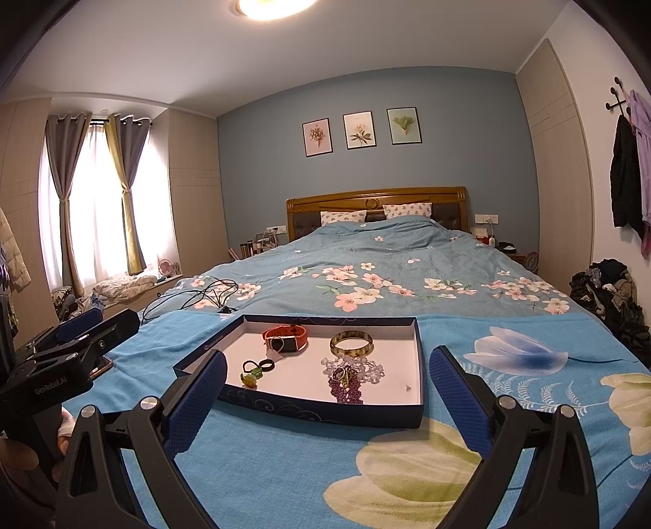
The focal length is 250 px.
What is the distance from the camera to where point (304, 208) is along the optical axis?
97.82 inches

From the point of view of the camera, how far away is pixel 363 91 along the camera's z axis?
1.99 m

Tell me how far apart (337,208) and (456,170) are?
1.23 m

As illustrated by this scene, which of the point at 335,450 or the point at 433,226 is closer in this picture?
the point at 335,450

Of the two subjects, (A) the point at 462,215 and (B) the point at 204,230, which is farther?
(B) the point at 204,230

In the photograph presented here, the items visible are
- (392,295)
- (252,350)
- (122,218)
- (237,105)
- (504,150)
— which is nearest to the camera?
(252,350)

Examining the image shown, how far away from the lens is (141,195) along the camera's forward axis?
2.02 metres

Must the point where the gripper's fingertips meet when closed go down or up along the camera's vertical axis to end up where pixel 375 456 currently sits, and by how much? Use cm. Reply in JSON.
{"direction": "down", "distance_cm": 11.1}

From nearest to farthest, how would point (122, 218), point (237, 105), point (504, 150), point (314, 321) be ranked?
point (314, 321) → point (504, 150) → point (122, 218) → point (237, 105)

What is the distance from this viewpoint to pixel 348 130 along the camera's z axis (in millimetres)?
2173

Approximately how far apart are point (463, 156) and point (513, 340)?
90.56 inches

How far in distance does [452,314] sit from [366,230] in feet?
5.08

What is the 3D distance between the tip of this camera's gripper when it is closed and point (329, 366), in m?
0.20

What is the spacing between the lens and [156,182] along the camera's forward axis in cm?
209.4

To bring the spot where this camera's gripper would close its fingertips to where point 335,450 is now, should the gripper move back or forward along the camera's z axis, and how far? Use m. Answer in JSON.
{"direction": "forward", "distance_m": 0.055}

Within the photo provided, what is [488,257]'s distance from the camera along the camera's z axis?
3.473ft

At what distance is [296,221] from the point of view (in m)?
2.53

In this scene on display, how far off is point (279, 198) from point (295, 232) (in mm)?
449

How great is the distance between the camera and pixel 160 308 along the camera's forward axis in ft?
2.82

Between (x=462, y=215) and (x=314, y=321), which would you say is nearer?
(x=314, y=321)

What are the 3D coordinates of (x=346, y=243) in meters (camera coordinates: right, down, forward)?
(0.122, -0.236, 1.543)

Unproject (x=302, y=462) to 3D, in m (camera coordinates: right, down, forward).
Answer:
(-0.020, 0.154, 0.173)

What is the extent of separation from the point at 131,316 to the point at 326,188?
8.192 feet

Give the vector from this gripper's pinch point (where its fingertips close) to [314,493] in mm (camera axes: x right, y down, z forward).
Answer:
(-11, 125, 11)

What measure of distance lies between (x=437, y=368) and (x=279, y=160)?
2.82m

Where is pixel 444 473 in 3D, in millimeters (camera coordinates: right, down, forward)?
(92, 150, 136)

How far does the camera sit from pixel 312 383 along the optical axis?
28.0 centimetres
